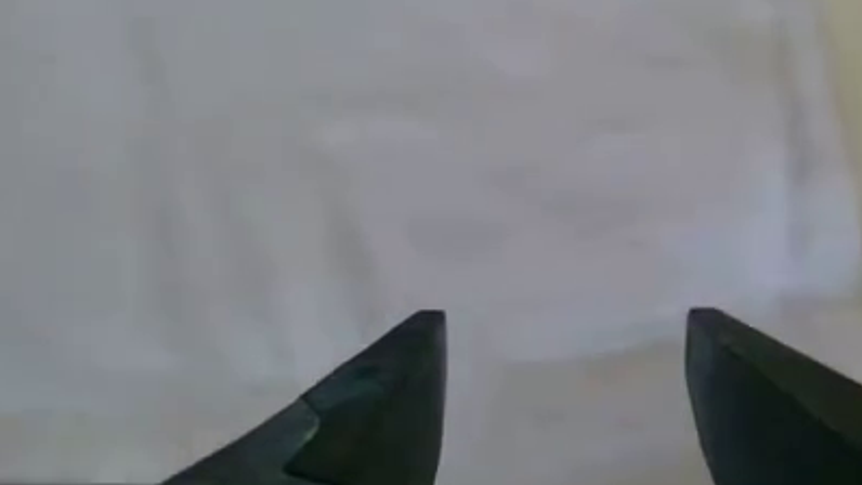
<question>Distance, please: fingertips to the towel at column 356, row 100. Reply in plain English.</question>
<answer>The gap between the jaw tips and the towel at column 356, row 100 is about 0.087 meters.</answer>
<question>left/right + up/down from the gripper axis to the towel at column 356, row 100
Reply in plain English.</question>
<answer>To line the gripper up with the towel at column 356, row 100 in its own frame, it should move 0.046 meters left and 0.026 meters up.</answer>
